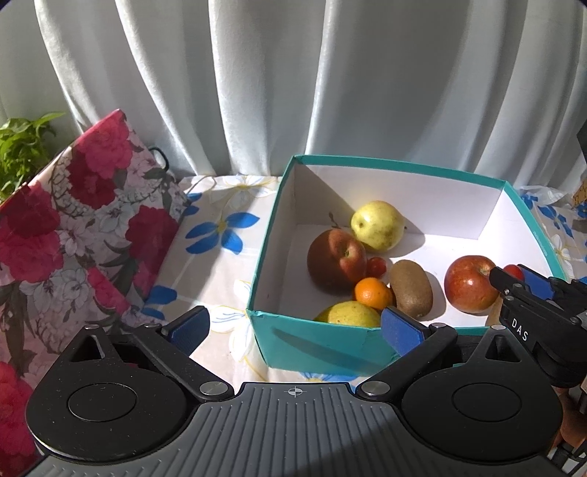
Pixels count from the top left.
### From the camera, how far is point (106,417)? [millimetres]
about 41mm

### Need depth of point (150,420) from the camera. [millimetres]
about 45mm

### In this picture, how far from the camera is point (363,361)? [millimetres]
about 197mm

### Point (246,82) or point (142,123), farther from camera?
point (142,123)

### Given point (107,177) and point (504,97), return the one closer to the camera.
point (107,177)

